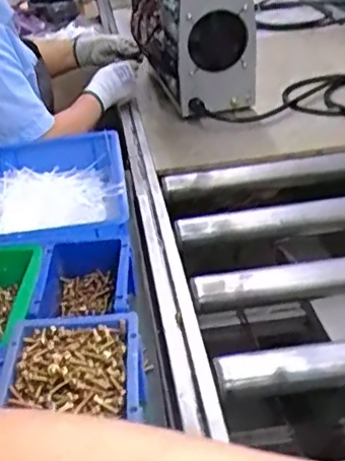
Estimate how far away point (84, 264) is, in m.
0.64
